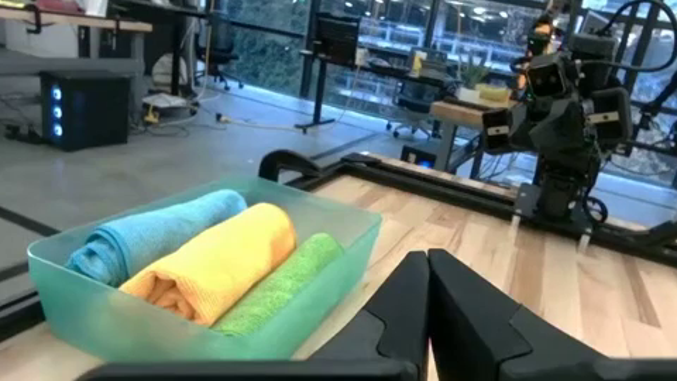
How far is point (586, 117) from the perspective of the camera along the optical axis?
1.797ft

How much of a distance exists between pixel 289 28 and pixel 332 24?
632mm

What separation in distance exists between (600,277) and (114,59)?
3.998m

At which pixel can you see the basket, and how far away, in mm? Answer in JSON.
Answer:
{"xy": [138, 321], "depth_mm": 302}

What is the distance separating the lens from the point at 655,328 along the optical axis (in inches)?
18.50

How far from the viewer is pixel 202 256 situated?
1.079 ft

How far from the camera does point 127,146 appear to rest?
140.00 inches

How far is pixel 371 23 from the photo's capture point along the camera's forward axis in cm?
444.9

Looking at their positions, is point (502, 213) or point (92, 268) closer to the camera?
point (92, 268)

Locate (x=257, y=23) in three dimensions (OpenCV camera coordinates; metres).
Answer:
(-0.845, -1.771, 4.927)

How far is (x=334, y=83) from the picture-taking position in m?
4.822

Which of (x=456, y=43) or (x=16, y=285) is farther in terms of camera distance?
(x=456, y=43)

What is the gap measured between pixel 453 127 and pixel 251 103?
3.512 metres

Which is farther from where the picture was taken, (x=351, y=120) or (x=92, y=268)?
(x=351, y=120)

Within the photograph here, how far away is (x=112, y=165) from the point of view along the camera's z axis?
313.7 cm

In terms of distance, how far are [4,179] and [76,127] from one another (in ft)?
2.522

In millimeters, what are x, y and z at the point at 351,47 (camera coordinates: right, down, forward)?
(137, -1367, 4366)

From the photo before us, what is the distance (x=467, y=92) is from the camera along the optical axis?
2244 mm
